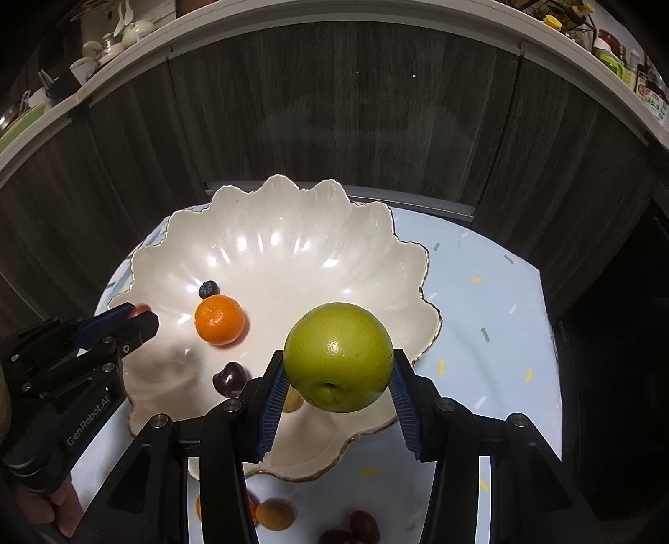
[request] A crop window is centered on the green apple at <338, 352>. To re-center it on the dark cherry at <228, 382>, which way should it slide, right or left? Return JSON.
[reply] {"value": "left"}
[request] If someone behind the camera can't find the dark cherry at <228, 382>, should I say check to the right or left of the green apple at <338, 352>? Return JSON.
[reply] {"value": "left"}
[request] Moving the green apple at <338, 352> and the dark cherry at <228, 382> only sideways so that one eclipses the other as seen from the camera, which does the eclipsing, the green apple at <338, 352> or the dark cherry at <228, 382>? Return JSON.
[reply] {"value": "the green apple"}
